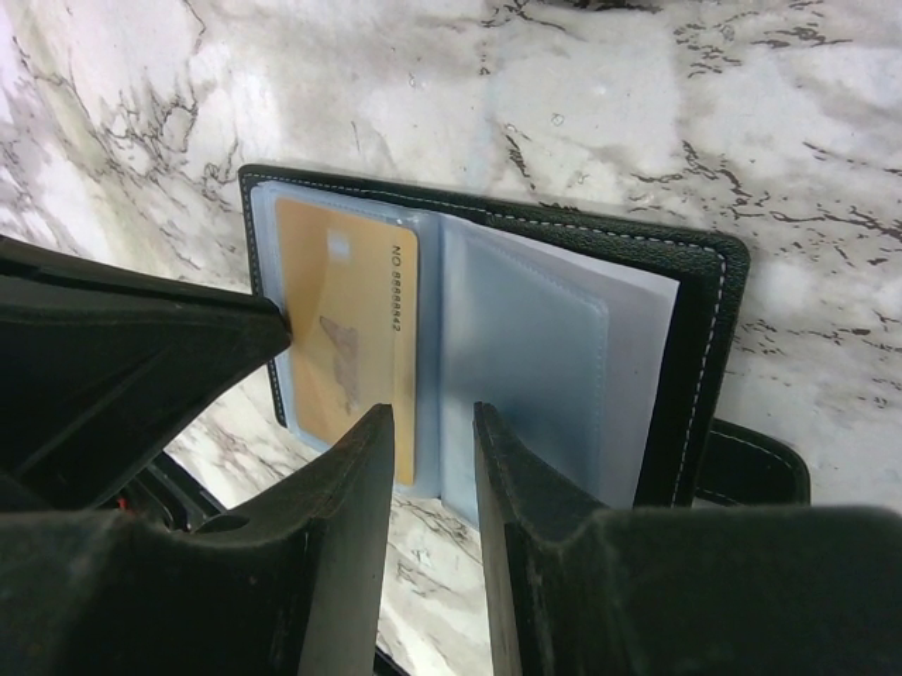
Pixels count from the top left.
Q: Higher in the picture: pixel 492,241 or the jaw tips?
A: pixel 492,241
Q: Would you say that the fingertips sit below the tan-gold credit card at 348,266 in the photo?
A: yes
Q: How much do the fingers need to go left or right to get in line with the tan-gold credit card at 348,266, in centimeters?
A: left 2.4
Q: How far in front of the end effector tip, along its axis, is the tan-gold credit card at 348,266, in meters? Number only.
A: 0.036
